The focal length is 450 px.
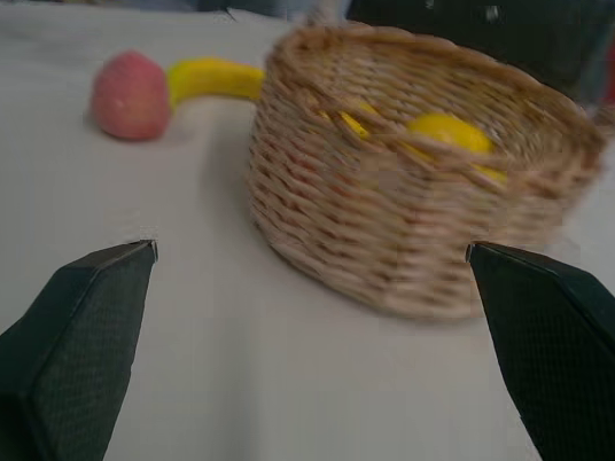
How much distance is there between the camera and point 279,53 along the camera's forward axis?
255 mm

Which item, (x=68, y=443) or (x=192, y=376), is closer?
(x=68, y=443)

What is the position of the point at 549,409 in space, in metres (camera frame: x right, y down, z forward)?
(0.039, 0.029, 0.075)

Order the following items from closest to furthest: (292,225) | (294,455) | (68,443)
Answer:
1. (68,443)
2. (294,455)
3. (292,225)

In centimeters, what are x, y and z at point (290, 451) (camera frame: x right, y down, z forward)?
(-0.7, 8.9, 18.2)

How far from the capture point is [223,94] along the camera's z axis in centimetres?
45.7

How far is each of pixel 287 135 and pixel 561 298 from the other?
0.188 metres

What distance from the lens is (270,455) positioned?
17.9 cm

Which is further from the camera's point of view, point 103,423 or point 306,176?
point 306,176

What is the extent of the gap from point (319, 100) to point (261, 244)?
10.0cm

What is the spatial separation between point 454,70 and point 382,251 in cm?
20.0

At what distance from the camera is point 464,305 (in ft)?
0.844

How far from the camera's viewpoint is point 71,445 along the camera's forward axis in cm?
5.9

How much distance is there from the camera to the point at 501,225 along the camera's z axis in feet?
0.735

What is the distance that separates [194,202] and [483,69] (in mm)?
240

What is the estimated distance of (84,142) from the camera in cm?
33.9

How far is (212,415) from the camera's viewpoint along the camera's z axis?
0.186 metres

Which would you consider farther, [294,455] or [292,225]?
[292,225]

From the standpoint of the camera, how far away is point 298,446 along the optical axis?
18.4 centimetres

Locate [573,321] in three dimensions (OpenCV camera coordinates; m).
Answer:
(0.040, 0.014, 0.070)

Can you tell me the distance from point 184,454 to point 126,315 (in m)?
0.115

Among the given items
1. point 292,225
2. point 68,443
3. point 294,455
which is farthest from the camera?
point 292,225

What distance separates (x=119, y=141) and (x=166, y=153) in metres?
0.040
